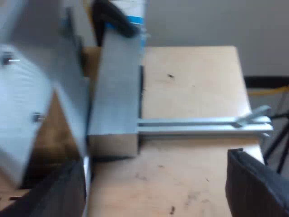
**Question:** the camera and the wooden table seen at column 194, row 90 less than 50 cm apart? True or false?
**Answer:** false

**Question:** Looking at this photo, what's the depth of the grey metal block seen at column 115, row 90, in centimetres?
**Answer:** 50.0 cm

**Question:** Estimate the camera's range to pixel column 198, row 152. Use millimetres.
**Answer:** 508 mm

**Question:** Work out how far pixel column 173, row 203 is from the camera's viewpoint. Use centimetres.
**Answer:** 45.2 cm

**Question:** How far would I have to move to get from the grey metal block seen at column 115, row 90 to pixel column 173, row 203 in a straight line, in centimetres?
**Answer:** 21.9 cm

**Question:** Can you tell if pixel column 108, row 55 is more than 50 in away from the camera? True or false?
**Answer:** false

